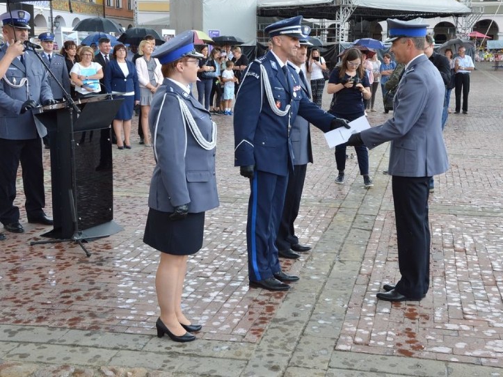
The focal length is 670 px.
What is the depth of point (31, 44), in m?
5.703
